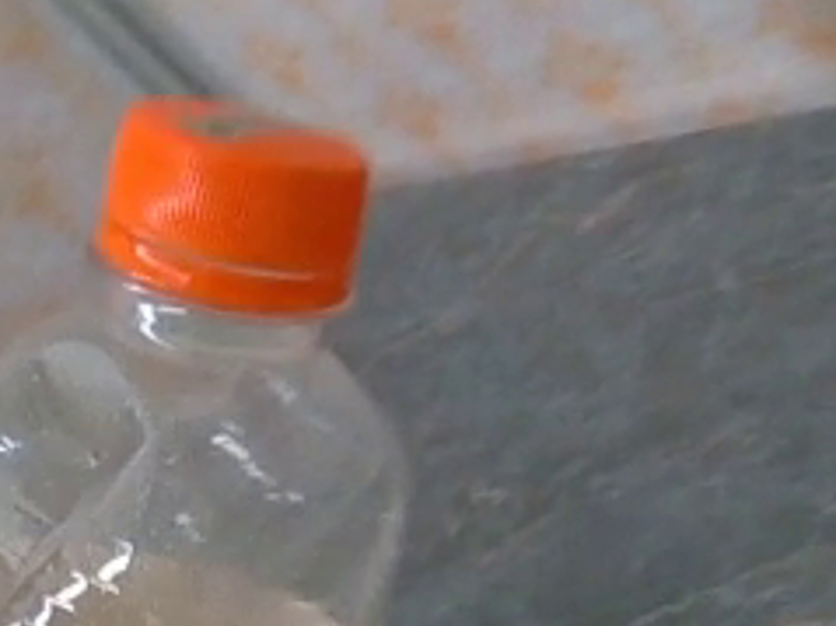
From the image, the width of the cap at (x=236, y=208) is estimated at 0.03 metres.
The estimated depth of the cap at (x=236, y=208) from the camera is 0.15 metres.
